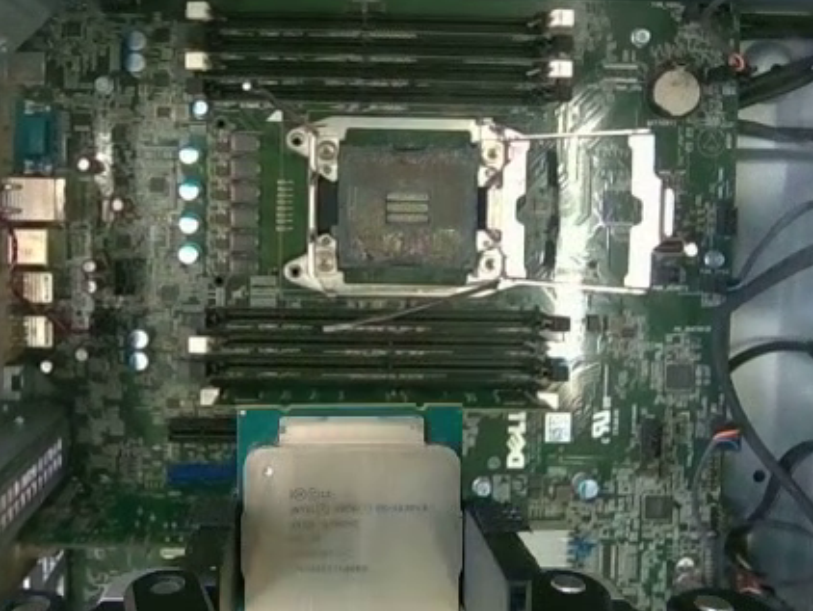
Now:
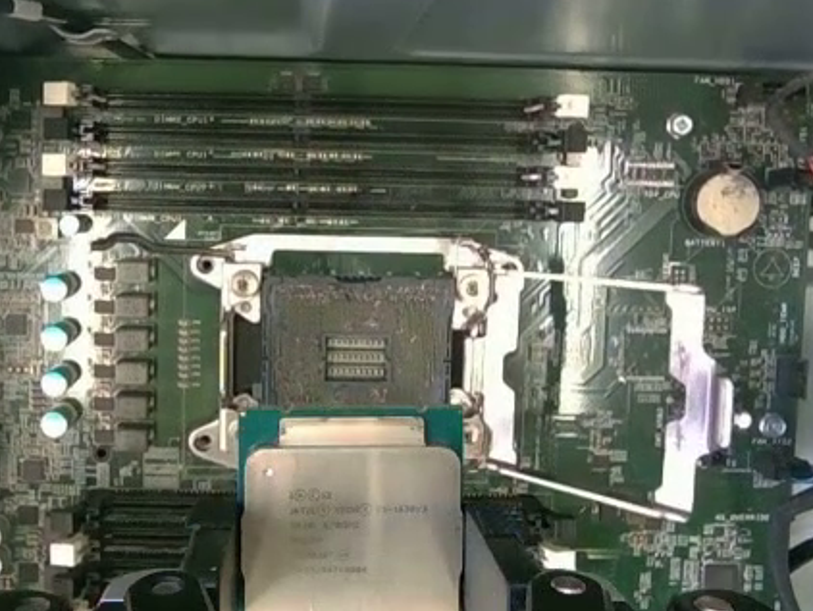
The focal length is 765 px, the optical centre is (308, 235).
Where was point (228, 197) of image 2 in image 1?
[313, 89]
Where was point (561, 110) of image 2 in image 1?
[554, 21]
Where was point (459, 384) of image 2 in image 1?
[483, 225]
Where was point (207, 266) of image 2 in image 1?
[298, 141]
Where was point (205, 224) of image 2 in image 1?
[296, 110]
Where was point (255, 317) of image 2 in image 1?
[333, 177]
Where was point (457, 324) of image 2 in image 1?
[481, 182]
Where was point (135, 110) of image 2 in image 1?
[247, 27]
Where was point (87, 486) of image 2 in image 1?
[209, 305]
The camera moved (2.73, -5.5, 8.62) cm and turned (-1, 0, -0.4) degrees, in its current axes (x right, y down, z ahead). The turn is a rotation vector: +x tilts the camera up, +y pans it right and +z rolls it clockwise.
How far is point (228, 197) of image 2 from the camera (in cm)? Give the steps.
Match in image 1: (313, 89)
Lens distortion: small
Without the rotation = (313, 89) rotated by (1, 0, 0.4) degrees = (314, 75)
Parallax in y = 75 − 197 = -122 px
Pixels from centre = 75 − 235 = -160 px
Depth = (focal length × move down − pixels from centre × move ahead) / parallax = (765 × (-5.5) − (-160) × 8.62) / (-122) = (-4207.5 − (-1379.2)) / (-122) = -2828.3 / (-122) = 23.2 cm
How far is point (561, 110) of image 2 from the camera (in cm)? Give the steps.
Match in image 1: (554, 21)
Lens distortion: small
Without the rotation = (554, 21) rotated by (1, 0, 0.4) degrees = (557, 8)
Parallax in y = 8 − 110 = -102 px
Pixels from centre = 8 − 235 = -227 px
Depth = (focal length × move down − pixels from centre × move ahead) / parallax = (765 × (-5.5) − (-227) × 8.62) / (-102) = (-4207.5 − (-1956.74)) / (-102) = -2250.76 / (-102) = 22.1 cm
